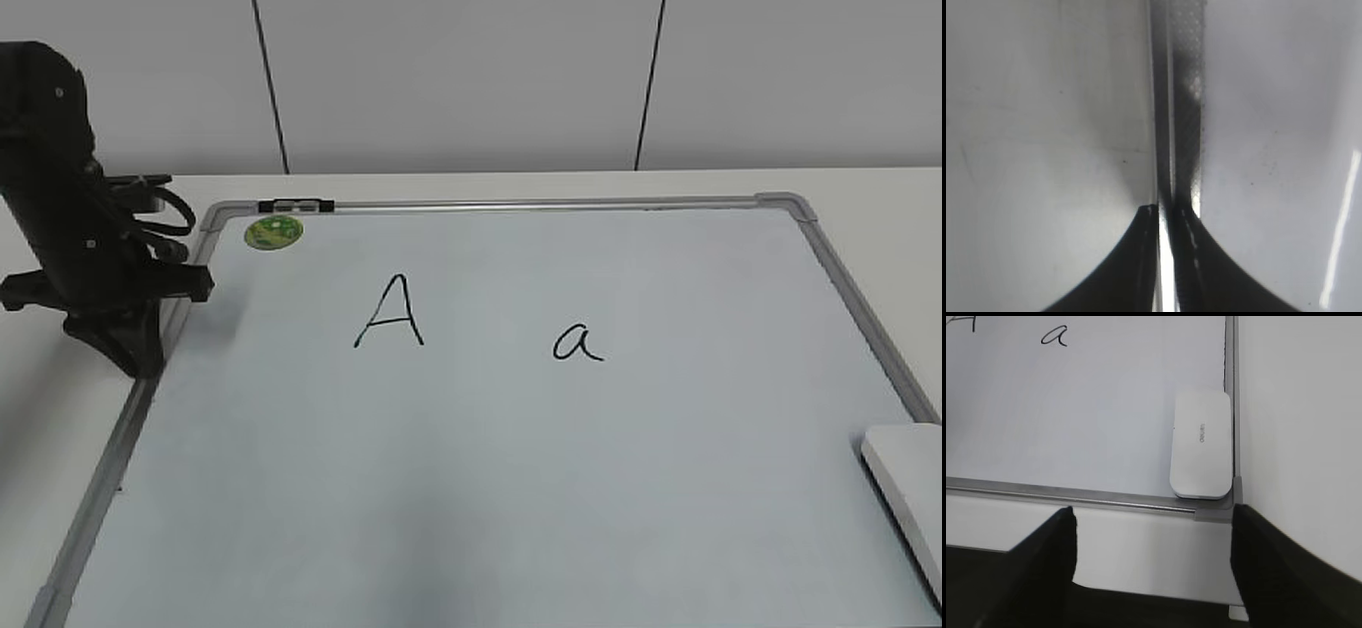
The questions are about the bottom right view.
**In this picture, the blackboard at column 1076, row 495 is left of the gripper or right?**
left

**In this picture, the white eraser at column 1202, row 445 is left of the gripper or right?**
right

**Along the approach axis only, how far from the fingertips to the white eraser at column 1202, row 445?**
20.8cm

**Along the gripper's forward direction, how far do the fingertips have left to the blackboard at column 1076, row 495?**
20.7cm

